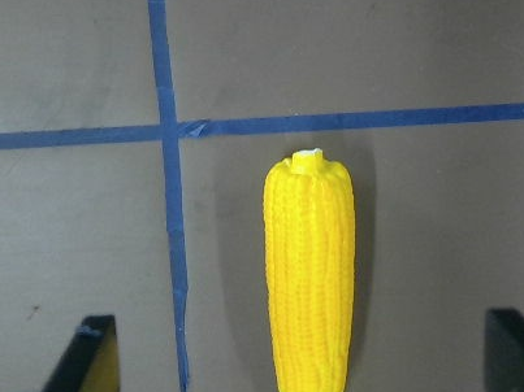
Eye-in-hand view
What is the forward (approach-axis) distance from the jaw tips to the corn at pixel [308, 194], in millimetres?
Answer: 159 millimeters
Give the lateral move that would center the gripper on the corn at pixel [308, 194]. Give it in millimetres.
Answer: 16 millimeters to the right
